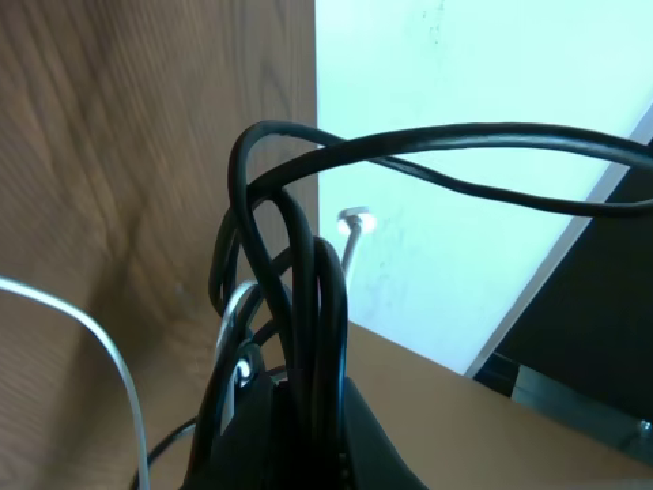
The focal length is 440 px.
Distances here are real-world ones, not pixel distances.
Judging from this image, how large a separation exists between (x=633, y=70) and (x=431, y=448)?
2.432 ft

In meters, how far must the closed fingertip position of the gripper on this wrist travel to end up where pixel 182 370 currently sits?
0.53

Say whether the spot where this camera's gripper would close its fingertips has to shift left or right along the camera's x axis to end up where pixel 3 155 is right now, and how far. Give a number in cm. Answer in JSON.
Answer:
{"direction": "left", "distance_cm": 19.1}

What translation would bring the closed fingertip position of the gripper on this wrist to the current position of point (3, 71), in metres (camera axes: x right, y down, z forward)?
(-0.177, -0.132, 0.143)

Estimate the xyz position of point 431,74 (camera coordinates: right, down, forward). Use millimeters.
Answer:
(116, -189, 493)

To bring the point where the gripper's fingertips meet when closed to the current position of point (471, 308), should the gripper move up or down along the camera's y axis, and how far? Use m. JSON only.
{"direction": "down", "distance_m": 0.076}

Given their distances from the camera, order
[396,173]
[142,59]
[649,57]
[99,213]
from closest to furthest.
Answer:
[142,59] → [99,213] → [649,57] → [396,173]

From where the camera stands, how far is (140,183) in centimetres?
36.9

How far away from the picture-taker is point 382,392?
3.126 feet

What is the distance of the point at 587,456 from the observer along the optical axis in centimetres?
87.8

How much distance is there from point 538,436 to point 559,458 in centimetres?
5.0

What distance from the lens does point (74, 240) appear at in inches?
12.98

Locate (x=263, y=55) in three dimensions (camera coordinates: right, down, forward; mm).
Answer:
(-66, -195, 450)

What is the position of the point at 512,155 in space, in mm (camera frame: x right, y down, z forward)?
(215, -104, 522)

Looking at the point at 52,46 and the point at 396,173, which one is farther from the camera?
the point at 396,173

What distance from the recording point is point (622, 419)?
945 millimetres

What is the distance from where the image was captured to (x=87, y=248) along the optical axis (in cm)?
34.5

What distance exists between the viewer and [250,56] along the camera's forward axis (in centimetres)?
43.3

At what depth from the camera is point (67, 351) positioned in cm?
37.1

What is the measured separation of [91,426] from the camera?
0.45m

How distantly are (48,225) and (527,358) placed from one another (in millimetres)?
977

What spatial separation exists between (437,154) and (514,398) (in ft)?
2.08

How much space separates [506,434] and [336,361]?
97.0 centimetres

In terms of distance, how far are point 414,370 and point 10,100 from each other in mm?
904

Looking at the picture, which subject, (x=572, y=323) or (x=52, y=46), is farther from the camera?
(x=572, y=323)

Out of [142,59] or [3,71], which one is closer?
[3,71]

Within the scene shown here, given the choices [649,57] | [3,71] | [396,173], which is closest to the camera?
[3,71]
